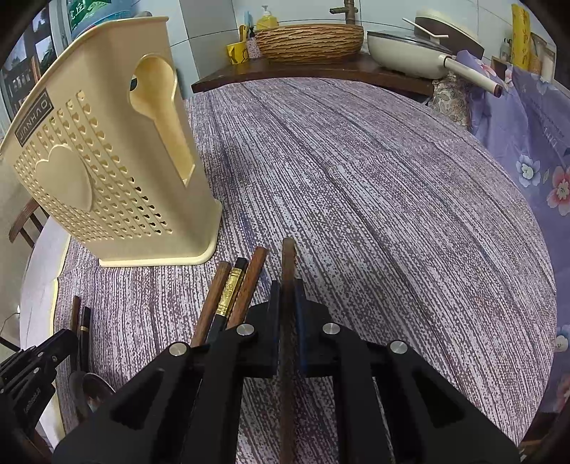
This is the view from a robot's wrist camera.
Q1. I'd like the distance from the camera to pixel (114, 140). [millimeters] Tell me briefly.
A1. Looking through the camera, pixel (114, 140) is about 66 millimeters away.

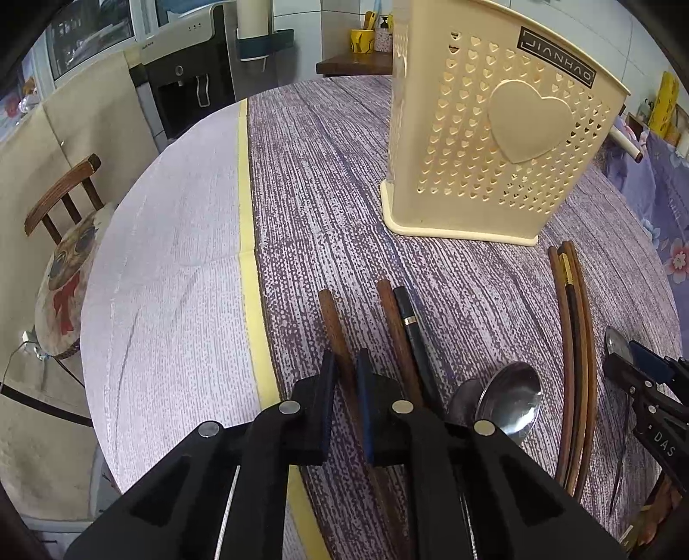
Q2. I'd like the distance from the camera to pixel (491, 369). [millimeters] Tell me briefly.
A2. Looking through the camera, pixel (491, 369) is about 125 millimeters away.

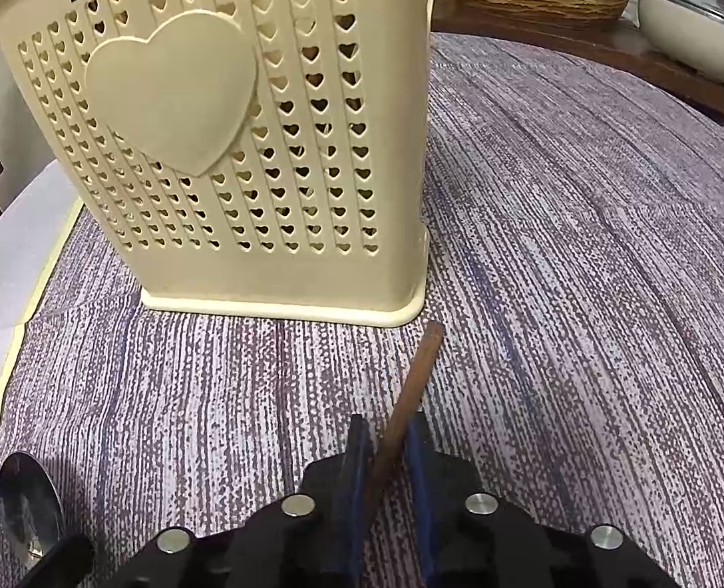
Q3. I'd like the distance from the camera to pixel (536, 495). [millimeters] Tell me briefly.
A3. Looking through the camera, pixel (536, 495) is about 106 millimeters away.

